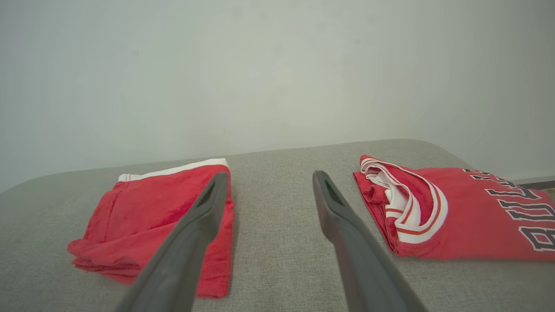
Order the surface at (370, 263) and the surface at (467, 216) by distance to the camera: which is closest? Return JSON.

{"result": "surface at (370, 263)"}

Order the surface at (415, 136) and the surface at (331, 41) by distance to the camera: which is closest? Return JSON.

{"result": "surface at (331, 41)"}

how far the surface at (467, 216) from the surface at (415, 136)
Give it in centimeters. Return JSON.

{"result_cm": 51.2}

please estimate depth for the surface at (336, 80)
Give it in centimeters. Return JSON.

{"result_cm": 58.2}

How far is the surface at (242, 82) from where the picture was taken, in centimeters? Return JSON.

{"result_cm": 58.9}

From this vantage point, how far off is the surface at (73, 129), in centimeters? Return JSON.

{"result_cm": 66.0}

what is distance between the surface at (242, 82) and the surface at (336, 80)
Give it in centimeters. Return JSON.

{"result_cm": 25.9}

